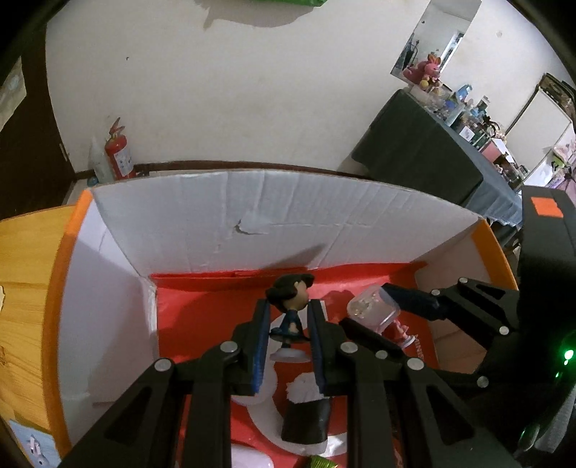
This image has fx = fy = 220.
(1) Camera-to-spot at pixel (287, 368) range? In millimetres, please.
Solution: 149
(2) Camera-to-spot at pixel (385, 89) range? In millimetres, please.
Solution: 835
(3) Camera-to-red paper floor at (187, 316) range? In millimetres, please.
Solution: 147
(4) Camera-to-spot at pixel (104, 227) range? In millimetres, please.
Solution: 77
(5) Camera-to-spot at pixel (205, 107) range? In millimetres, please.
Solution: 826
(6) Camera-to-spot at pixel (318, 144) range? In millimetres, please.
Solution: 1150
